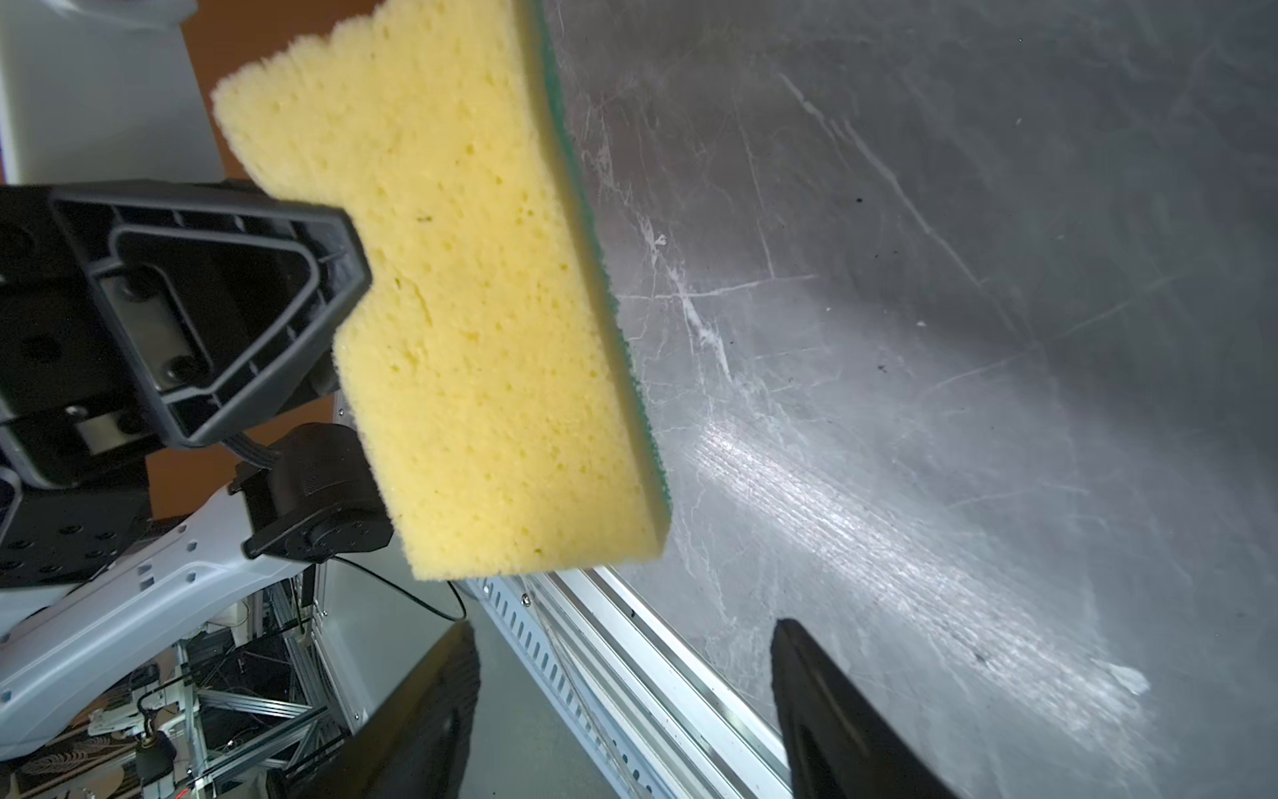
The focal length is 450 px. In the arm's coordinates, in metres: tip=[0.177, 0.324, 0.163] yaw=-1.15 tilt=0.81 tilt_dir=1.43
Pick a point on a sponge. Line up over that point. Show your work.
Sponge: pixel (397, 120)
Going straight down, the gripper lands at: (834, 485)
Gap right in the picture: about -0.036 m
Gap up in the picture: about 0.101 m
Picture right, in the arm's axes = (cos(yaw), sin(yaw)) = (cos(-1.15), sin(-1.15)) = (0.408, -0.913)
Picture up, in the arm's axes = (-sin(yaw), cos(yaw)) = (0.913, 0.408)
Move = gap right * picture right + gap up * picture up = -0.036 * (0.408, -0.913) + 0.101 * (0.913, 0.408) = (0.078, 0.074) m
Goal = tip + move = (0.177, 0.324) + (0.078, 0.074) = (0.255, 0.398) m
Distance to move = sqrt(0.078^2 + 0.074^2) = 0.108 m
Already lined up (within 0.02 m)? 0.108 >= 0.02, so no
